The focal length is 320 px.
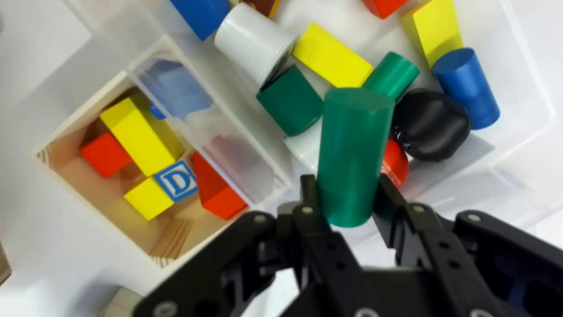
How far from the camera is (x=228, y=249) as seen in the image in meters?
0.101

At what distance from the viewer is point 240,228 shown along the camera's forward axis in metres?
0.113

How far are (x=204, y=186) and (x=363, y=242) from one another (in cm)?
16.6

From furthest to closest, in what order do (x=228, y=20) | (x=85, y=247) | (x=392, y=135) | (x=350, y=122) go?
(x=85, y=247) > (x=392, y=135) > (x=228, y=20) > (x=350, y=122)

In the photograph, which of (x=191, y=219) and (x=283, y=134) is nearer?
(x=283, y=134)

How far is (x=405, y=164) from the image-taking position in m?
0.259

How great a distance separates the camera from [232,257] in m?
0.098

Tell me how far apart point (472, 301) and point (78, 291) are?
1.288 feet

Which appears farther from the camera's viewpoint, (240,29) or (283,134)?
(283,134)

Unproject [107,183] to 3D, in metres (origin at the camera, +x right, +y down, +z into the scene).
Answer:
(-0.144, 0.019, 0.264)

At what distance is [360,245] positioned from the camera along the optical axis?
31.7 centimetres

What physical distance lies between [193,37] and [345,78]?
121mm

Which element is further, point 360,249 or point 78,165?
point 360,249

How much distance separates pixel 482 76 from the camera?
23.0 cm

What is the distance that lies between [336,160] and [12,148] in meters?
0.302

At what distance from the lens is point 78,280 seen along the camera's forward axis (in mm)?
340

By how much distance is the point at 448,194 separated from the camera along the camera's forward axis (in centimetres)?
29.4

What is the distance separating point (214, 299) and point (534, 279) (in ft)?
0.313

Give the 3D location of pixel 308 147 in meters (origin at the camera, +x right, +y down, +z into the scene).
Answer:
(0.018, -0.009, 0.237)

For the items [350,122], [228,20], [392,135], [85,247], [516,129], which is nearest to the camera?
[350,122]

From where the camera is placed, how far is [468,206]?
293 millimetres

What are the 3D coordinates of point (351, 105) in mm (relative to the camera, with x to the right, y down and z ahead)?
(28, -23, 133)

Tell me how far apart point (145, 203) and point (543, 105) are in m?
0.347
